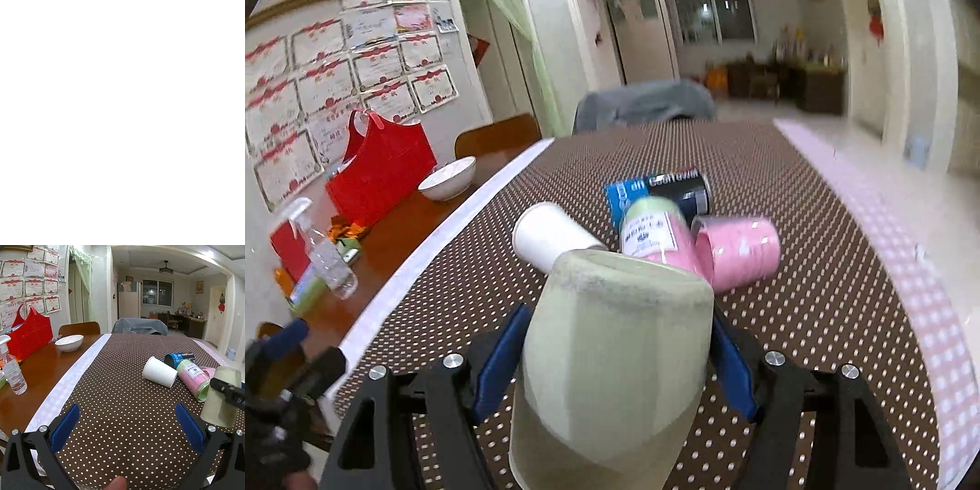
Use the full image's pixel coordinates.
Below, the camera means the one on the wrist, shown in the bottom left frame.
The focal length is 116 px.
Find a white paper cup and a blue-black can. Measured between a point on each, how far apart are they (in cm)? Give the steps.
White paper cup: pixel (159, 374), depth ≈ 30.5 cm
Blue-black can: pixel (179, 359), depth ≈ 35.4 cm
Difference across the image ≈ 10.0 cm
Depth difference = 35.4 - 30.5 = 4.9 cm
Straight-line distance = √(difference across the image² + depth difference²) = √(10.0² + 4.9²) = 11.1 cm
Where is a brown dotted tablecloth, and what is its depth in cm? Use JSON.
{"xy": [118, 387], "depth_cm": 32.1}
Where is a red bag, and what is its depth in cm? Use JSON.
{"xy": [30, 339], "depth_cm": 54.4}
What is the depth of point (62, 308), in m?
1.139
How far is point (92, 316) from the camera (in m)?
2.107
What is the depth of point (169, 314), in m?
3.954
